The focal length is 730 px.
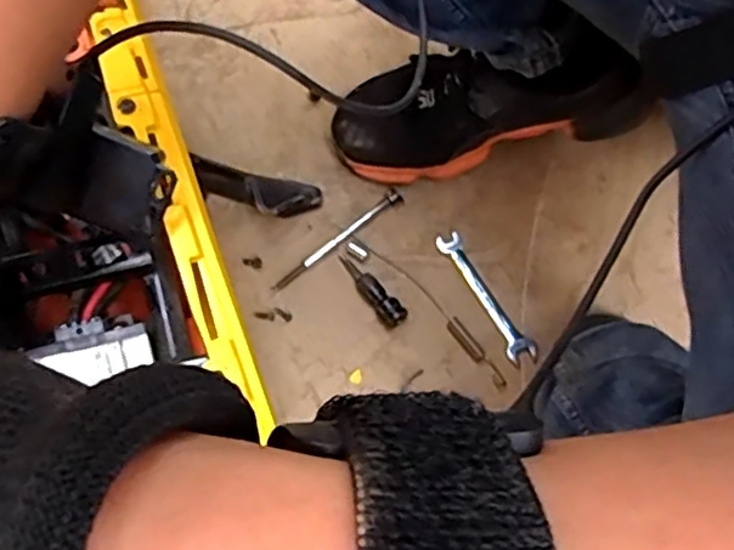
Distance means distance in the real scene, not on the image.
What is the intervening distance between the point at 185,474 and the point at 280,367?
538 mm

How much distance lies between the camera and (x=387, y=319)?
0.60 metres

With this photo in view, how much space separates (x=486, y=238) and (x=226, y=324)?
31.6 centimetres

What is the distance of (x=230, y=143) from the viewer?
663 millimetres

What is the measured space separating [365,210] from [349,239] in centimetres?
3.4

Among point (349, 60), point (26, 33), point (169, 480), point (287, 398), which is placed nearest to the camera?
point (169, 480)

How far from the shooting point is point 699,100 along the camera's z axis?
362 millimetres

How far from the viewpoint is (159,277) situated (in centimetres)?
41.3

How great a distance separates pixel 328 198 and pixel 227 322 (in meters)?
0.28

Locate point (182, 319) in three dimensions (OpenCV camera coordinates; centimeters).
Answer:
(-10.5, 2.6, 41.4)

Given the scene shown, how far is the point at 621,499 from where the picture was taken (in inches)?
3.24

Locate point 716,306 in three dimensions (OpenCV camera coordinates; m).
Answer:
(0.138, 0.013, 0.286)

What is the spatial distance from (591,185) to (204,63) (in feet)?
1.23

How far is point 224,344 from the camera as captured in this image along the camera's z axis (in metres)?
0.39

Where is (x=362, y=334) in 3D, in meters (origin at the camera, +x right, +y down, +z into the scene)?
(-0.004, 0.051, 0.619)

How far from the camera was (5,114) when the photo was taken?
28.1cm

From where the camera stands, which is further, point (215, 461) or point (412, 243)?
point (412, 243)

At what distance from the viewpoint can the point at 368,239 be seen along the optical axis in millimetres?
638

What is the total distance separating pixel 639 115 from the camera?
60.9 centimetres

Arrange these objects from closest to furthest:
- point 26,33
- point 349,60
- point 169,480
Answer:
point 169,480 < point 26,33 < point 349,60

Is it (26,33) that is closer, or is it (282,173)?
(26,33)

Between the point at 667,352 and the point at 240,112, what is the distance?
42.5 centimetres

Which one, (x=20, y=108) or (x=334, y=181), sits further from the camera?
(x=334, y=181)
